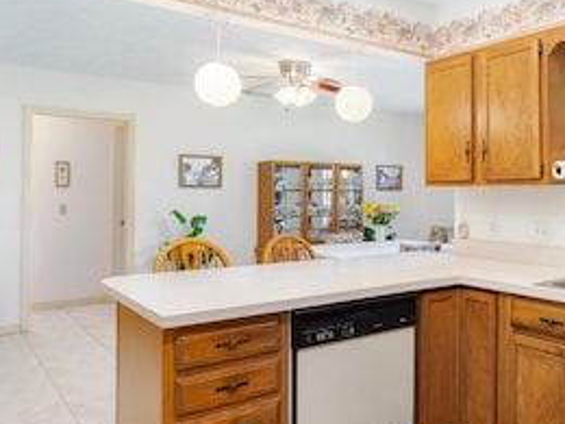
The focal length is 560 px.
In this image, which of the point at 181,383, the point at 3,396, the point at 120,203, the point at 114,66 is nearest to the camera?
the point at 181,383

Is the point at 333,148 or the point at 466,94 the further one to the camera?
the point at 333,148

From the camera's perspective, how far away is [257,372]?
2.19 meters

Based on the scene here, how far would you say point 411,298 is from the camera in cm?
254

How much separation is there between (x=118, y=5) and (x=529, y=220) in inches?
111

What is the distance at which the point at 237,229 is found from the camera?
23.0ft

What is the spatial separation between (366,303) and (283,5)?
165 cm

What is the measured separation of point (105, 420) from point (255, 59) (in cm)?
297

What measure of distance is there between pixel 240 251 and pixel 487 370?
474cm

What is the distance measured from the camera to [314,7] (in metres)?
3.11

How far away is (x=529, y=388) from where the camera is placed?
2.31 meters

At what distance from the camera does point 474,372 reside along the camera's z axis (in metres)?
2.59

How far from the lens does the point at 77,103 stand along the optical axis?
6.17 m

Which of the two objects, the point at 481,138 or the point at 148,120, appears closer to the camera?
the point at 481,138

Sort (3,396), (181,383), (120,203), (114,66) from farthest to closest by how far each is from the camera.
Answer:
(120,203) > (114,66) > (3,396) > (181,383)

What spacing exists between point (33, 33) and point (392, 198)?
16.4ft

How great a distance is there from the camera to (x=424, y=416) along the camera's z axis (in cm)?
258

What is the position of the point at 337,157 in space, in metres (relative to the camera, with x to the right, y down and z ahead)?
(0.82, -0.75, 7.75)

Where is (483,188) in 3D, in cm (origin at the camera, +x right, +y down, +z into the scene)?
(124, -14, 326)

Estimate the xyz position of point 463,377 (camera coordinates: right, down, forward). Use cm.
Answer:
(90, 81, 265)

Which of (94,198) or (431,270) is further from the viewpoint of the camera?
(94,198)

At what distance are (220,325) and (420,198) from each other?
690cm

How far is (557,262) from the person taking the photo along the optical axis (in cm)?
282
